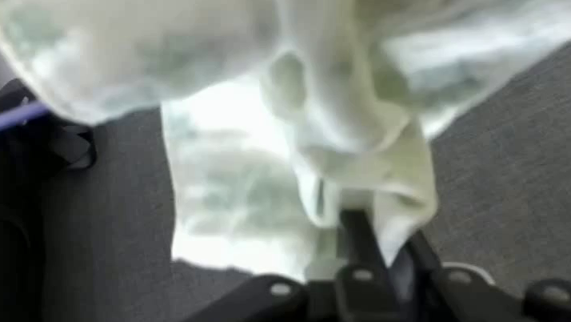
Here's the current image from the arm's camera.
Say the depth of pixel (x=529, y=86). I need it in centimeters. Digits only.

49.6

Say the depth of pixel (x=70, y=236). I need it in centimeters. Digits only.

62.0

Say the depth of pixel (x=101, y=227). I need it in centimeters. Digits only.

61.0

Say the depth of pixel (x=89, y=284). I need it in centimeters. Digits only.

58.8

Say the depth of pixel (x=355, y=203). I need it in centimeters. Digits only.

16.6

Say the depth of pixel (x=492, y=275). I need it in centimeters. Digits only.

44.9

